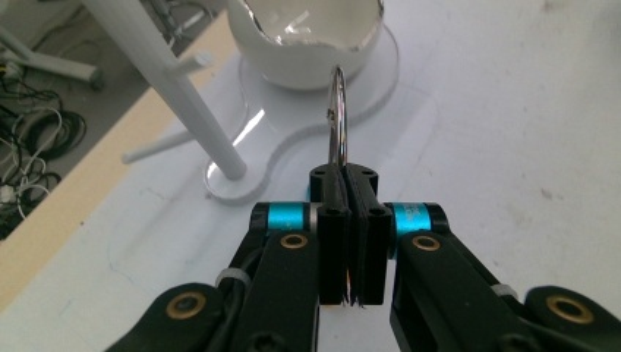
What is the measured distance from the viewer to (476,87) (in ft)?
1.002

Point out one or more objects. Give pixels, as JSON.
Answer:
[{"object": "key ring", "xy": [337, 118]}]

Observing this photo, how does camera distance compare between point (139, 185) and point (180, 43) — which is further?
point (180, 43)

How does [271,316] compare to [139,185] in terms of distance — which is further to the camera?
[139,185]

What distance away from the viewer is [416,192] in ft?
0.869

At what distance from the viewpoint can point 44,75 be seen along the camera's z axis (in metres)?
1.412

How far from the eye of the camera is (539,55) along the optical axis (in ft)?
1.027

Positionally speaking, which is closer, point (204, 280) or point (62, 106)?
point (204, 280)

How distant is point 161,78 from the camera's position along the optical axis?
0.167 metres

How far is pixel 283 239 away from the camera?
7.2 centimetres

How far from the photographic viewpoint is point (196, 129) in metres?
0.211

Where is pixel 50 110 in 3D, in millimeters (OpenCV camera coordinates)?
(-1082, -272, 1310)

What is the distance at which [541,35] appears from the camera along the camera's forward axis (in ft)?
1.062

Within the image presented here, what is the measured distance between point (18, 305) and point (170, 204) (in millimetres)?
144

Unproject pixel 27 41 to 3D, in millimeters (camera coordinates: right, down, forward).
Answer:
(-1373, -650, 1531)

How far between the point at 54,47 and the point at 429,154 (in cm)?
188.0

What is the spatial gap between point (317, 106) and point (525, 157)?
185 millimetres

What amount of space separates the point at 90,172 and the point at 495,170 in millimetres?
398
